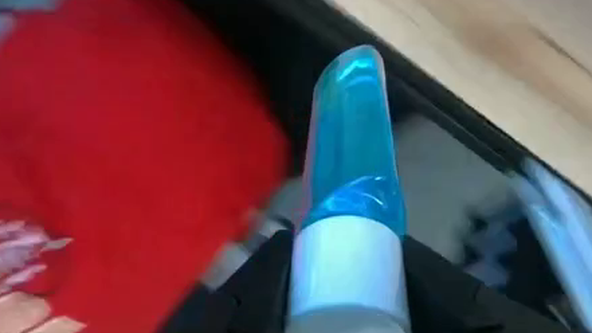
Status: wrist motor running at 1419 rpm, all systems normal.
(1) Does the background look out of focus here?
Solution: Yes, the background is quite blurry.
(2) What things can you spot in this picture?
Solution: I can see a shiny blue tube-like item with a white base, something large and red, a pale wood-coloured surface with a dark edge, and a blurry light blue item.
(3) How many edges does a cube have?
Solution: Twelve edges
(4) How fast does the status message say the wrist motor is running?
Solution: The wrist motor is running at 1419 rpm.
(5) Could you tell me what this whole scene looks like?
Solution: A shiny blue item with a white cylindrical base stands out in the middle of the view. Behind it are a big red area on the left and a pale, wood-coloured surface with a dark edge at the upper right. Much of the rest is dark or grey and too blurred to make out clearly.
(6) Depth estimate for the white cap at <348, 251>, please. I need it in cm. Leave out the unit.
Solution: 7.8
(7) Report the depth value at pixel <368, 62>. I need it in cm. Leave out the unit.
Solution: 14.1
